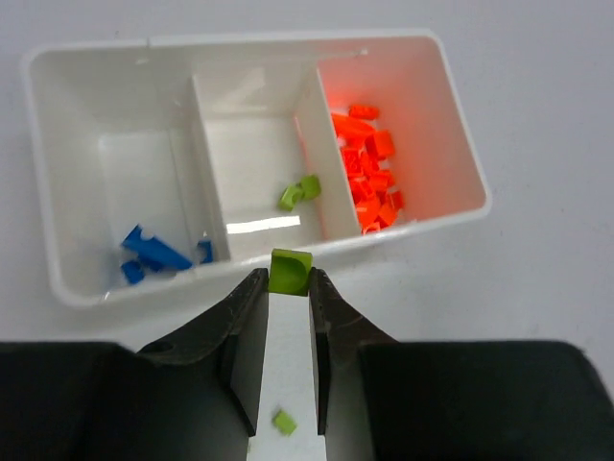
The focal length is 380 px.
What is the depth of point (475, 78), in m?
0.398
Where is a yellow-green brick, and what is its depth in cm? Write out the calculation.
Position in the image: (290, 271)
Edge pixels: (287, 293), (292, 251)
Span in pixels = sqrt((292 - 287)**2 + (293 - 251)**2) = 42 px
Physical span ~ 1.7 cm
Depth = focal length * physical span / span in pixels = 380 * 1.7 / 42 = 15.4 cm
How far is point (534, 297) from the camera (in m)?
0.364
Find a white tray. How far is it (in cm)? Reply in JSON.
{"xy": [240, 40], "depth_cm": 22.7}
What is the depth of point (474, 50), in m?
0.405
